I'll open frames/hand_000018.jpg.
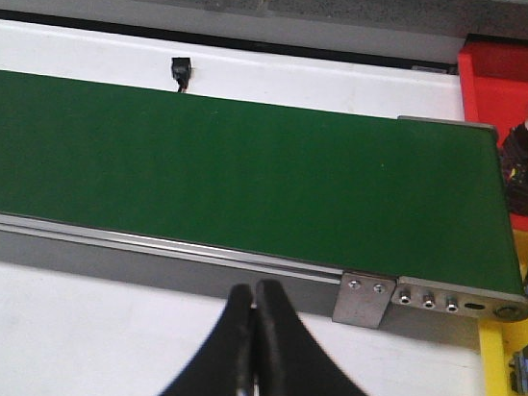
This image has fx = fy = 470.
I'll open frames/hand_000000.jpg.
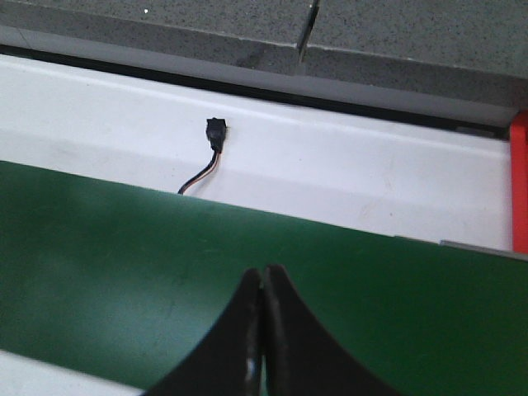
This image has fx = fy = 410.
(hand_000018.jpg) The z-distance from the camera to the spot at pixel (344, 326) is 0.349m.
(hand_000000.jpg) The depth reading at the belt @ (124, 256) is 0.313m.
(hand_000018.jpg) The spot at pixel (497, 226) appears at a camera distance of 0.323m.
